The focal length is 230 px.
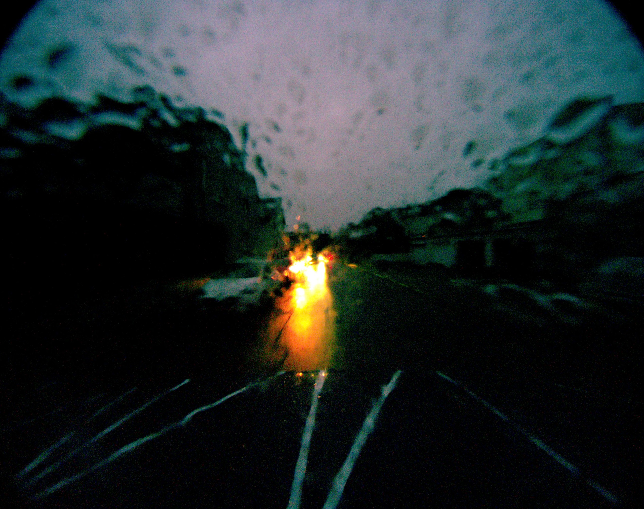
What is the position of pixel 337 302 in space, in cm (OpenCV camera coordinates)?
(50, 162, 810)

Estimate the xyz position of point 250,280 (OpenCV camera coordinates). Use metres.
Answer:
(-2.00, 0.65, 6.19)

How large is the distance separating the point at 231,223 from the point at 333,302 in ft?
32.7

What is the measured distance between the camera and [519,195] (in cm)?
2072

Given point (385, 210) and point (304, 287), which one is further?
point (385, 210)

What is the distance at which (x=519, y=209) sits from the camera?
817 inches

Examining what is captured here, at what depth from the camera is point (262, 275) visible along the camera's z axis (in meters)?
6.88

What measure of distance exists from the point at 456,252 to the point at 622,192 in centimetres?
1404

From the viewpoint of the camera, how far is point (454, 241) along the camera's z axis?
1734 cm

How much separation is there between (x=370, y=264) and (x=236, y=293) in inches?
788

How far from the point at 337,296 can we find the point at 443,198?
32.3 m

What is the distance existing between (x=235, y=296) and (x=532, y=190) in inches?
1014

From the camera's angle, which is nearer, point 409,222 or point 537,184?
point 537,184

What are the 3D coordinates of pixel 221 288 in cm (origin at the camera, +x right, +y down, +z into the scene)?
(-266, 83, 590)

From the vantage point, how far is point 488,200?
27.7m

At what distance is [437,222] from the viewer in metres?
29.4

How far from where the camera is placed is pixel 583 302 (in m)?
4.01

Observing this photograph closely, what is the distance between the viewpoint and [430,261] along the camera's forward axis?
20038 millimetres

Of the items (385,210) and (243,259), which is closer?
(243,259)

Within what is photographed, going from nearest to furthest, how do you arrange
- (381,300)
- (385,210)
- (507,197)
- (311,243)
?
1. (381,300)
2. (507,197)
3. (385,210)
4. (311,243)

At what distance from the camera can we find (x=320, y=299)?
868 centimetres

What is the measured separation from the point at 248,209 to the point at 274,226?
741cm

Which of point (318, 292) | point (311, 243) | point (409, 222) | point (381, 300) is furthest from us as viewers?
point (311, 243)
